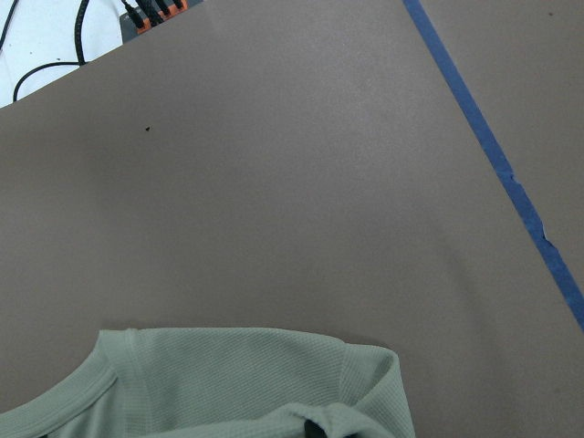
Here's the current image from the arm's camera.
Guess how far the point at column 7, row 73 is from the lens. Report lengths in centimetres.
about 48.9 cm
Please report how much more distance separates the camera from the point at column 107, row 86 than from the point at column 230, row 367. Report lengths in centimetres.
about 5.8 cm
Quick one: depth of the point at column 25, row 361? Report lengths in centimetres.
about 30.9 cm
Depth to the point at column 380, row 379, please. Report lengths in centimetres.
about 26.3 cm
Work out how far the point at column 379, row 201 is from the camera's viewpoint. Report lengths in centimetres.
about 28.3 cm
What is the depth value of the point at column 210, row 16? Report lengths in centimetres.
about 33.2 cm
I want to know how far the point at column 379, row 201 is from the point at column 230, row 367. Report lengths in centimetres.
about 14.9 cm
